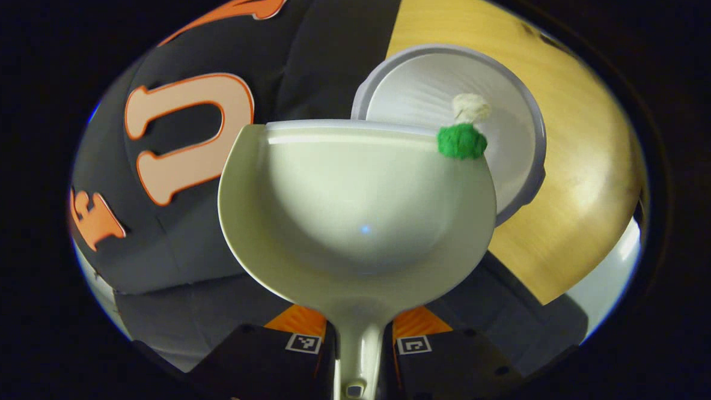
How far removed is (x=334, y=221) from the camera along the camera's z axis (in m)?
0.154

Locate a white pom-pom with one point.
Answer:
[470,107]

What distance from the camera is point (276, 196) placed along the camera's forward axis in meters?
0.153

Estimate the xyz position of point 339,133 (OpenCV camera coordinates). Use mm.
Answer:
(-13, -61, 147)

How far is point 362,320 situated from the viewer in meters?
0.089

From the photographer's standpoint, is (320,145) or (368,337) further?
(320,145)

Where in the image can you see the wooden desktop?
(580, 187)

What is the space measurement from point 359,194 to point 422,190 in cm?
5.3

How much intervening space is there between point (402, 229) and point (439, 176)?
60 mm

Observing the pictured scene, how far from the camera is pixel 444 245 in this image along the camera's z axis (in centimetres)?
13.6

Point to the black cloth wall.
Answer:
(170, 241)

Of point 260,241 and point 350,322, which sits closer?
point 350,322

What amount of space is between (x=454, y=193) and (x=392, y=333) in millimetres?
130

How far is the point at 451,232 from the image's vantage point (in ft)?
0.454

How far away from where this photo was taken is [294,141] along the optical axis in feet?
0.493

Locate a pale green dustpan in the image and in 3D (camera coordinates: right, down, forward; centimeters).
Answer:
(357,211), at (0.2, 1.0, 15.4)

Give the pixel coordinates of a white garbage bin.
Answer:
[514,187]

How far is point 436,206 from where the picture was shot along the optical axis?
15.1 cm

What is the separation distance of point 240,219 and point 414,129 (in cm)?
16.2

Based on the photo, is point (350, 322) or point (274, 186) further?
point (274, 186)

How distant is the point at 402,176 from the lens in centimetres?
15.3

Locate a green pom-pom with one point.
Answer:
(461, 142)

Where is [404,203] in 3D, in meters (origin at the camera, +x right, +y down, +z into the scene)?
(0.040, 0.003, 0.153)
